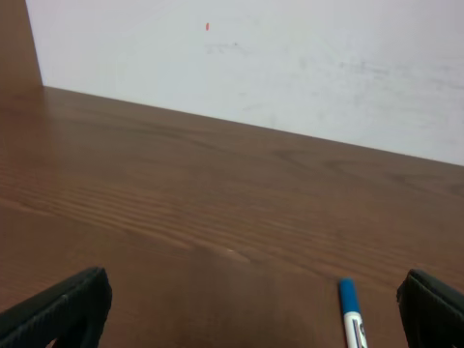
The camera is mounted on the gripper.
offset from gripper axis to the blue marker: Right: 8.5 centimetres; down: 15.3 centimetres.
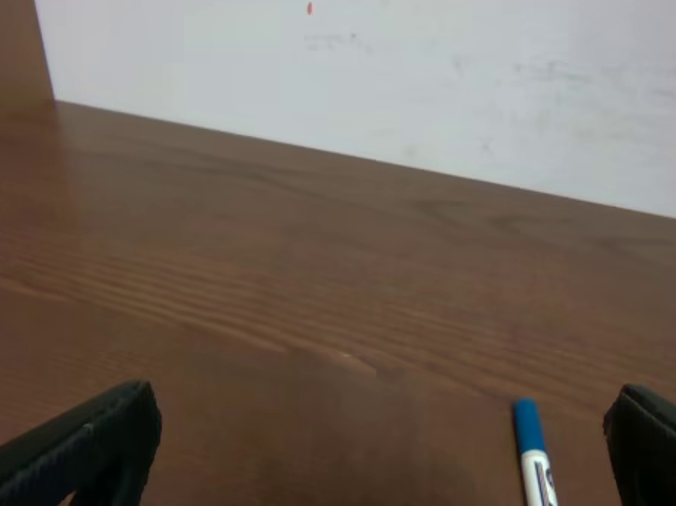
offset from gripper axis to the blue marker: Right: 8.4 centimetres; down: 15.5 centimetres.
